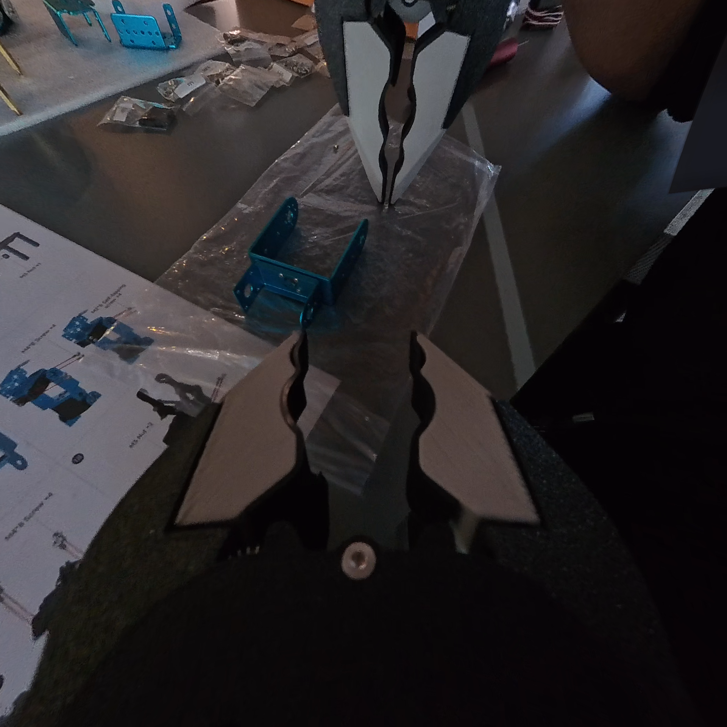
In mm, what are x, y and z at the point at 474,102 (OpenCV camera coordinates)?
(114, -270, 315)

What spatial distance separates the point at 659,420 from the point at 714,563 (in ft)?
0.212

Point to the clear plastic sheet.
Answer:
(445, 251)

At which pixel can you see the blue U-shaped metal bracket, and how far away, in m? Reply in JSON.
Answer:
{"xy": [299, 271], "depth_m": 0.175}

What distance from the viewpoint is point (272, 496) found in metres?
0.065

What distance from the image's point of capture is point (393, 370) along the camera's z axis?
18.2 centimetres

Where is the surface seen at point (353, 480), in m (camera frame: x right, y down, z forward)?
(-0.005, 0.059, 0.155)

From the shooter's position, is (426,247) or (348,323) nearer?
(348,323)

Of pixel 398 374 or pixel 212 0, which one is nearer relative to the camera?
pixel 398 374

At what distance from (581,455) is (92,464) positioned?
0.887ft

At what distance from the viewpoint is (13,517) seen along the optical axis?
0.139 m

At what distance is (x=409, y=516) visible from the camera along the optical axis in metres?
0.149

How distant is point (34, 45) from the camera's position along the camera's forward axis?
311 mm

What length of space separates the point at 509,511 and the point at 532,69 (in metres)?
0.497

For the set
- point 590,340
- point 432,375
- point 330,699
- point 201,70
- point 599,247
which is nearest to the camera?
point 330,699

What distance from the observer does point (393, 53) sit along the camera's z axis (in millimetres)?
159

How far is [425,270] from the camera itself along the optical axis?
0.216 metres

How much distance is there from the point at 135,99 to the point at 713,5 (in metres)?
0.482

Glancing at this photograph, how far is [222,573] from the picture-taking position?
0.163ft
